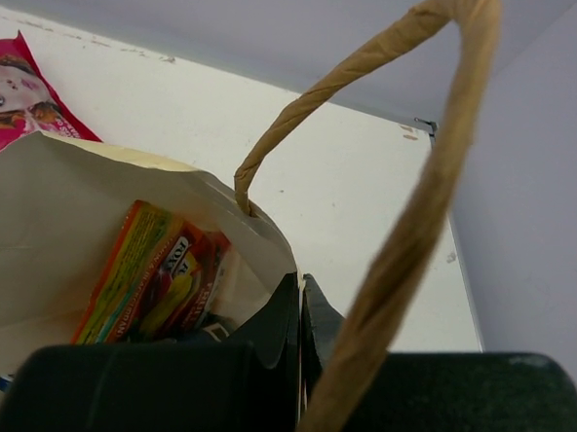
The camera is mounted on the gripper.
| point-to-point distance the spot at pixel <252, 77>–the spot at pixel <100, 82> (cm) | 21.1 |
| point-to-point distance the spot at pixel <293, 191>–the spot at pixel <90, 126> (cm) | 25.2 |
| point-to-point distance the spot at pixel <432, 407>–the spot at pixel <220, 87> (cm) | 56.6 |
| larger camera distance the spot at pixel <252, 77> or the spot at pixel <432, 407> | spot at pixel <252, 77> |
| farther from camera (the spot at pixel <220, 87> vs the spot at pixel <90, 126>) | spot at pixel <220, 87> |
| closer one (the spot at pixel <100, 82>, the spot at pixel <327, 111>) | spot at pixel <100, 82> |
